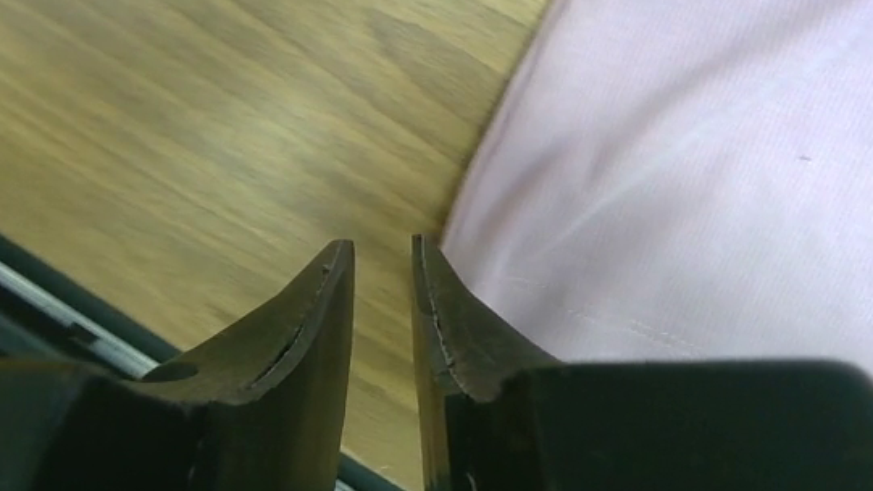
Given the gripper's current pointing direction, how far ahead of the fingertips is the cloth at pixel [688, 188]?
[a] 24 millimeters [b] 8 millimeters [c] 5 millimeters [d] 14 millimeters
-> [a]
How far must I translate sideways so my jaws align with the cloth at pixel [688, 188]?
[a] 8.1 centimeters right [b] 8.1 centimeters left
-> [a]
